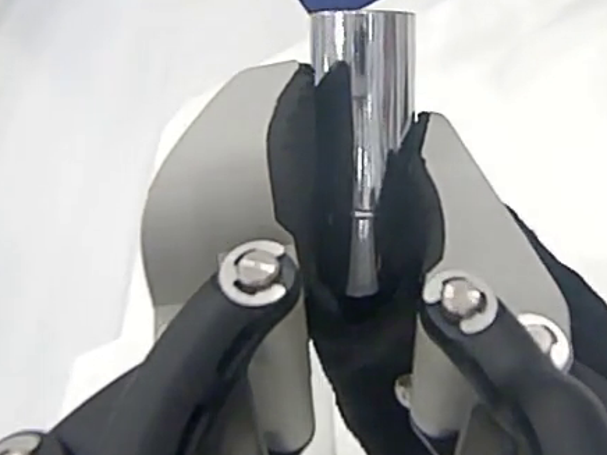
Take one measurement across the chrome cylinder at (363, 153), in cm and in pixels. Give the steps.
Real size ≈ 4.9 cm
Endpoints: (361, 9), (366, 295)
Apparent size = √((366 − 361)² + (295 − 9)²) = 286 px
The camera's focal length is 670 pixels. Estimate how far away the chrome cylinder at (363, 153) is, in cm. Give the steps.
Distance = focal length × real size ÷ apparent size = 670 × 4.9 ÷ 286 = 11.5 cm
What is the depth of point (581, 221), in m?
0.42
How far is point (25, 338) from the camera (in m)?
1.68
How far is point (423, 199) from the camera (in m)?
0.11
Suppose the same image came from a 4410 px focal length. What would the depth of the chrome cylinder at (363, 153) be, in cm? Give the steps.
Distance = focal length × real size ÷ apparent size = 4410 × 4.9 ÷ 286 = 75.6 cm
